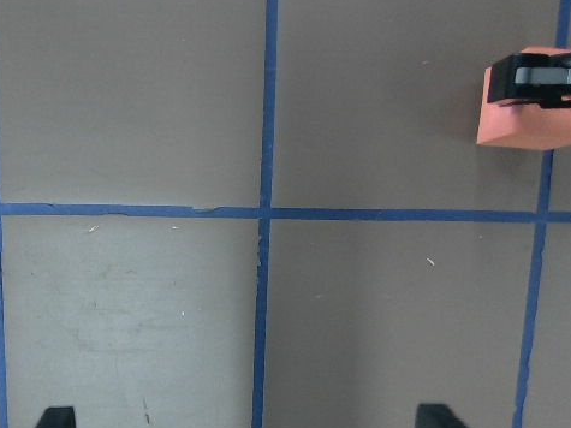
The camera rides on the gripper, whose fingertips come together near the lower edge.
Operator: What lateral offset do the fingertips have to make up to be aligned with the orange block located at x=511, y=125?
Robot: Right 21.2 centimetres.
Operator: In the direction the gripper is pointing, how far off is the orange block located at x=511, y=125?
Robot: 29.3 centimetres.
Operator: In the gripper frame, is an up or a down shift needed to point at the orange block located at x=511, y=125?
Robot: Up.
